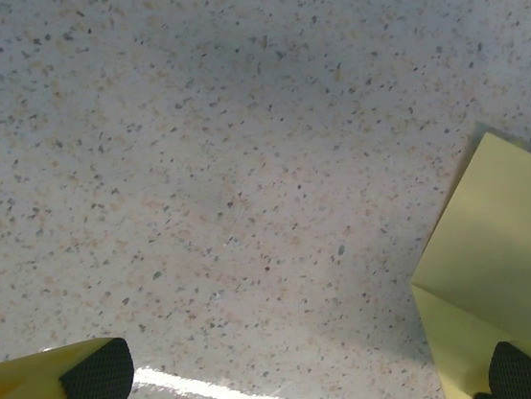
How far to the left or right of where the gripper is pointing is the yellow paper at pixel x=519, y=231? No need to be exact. 13 centimeters right
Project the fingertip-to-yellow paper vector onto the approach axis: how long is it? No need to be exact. About 14 centimeters
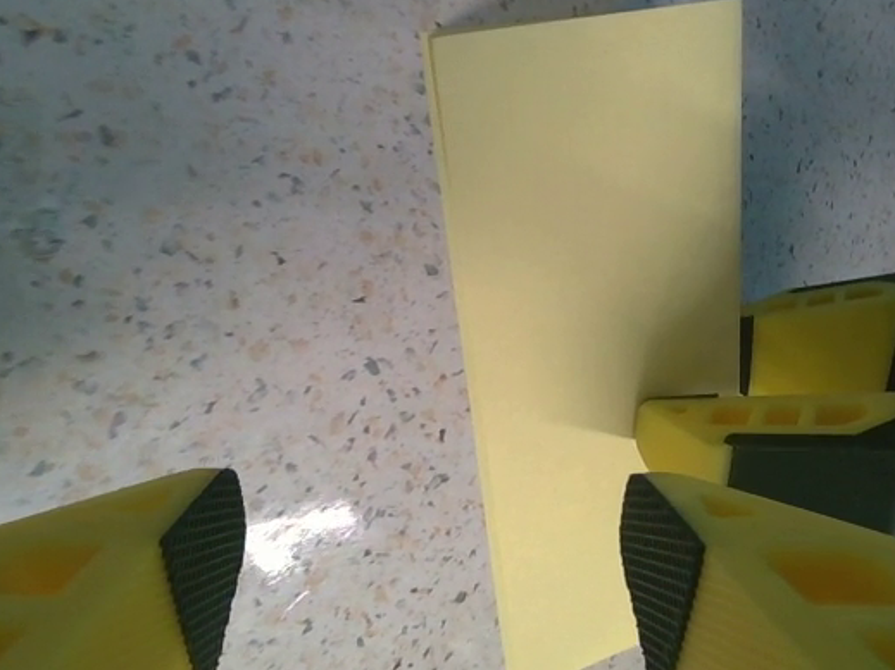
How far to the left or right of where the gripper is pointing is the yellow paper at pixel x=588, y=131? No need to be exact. 4 centimeters right
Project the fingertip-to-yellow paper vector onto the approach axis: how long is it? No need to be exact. About 10 centimeters
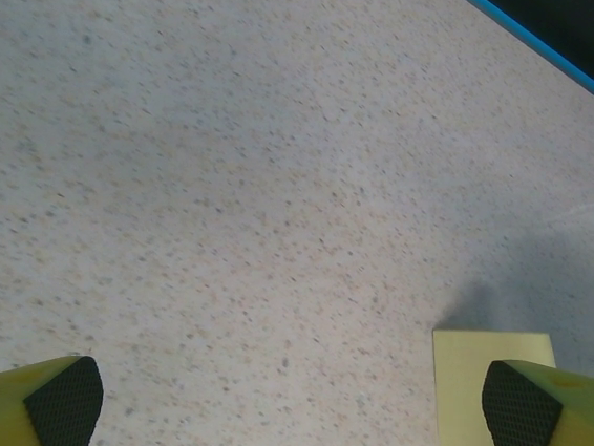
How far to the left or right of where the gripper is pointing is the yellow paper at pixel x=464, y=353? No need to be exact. 13 centimeters right
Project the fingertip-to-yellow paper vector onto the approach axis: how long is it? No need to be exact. About 16 centimeters
